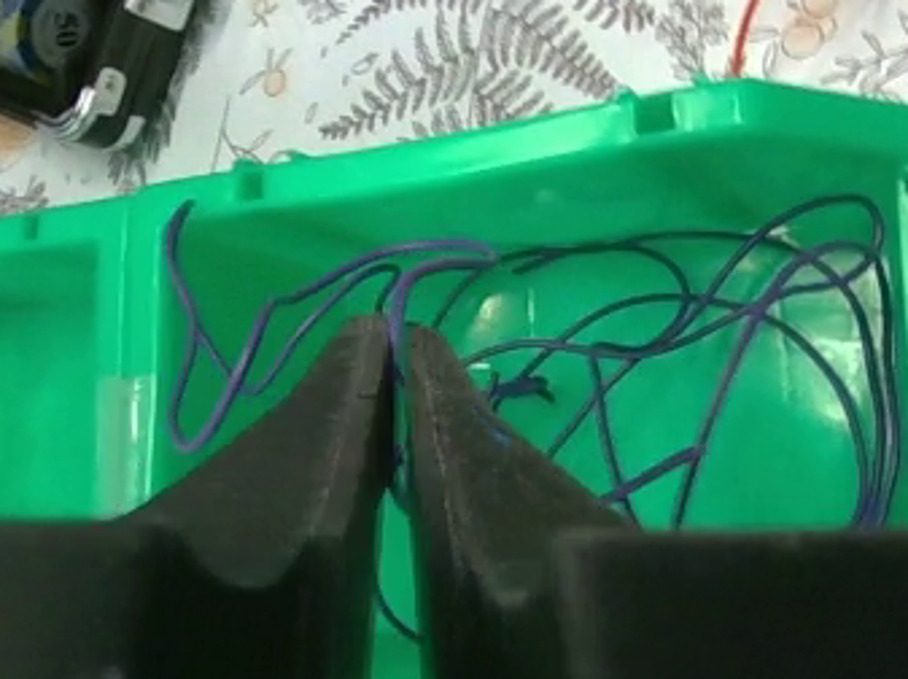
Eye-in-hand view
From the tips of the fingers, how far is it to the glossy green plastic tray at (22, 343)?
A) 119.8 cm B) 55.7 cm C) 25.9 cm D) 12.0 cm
C)
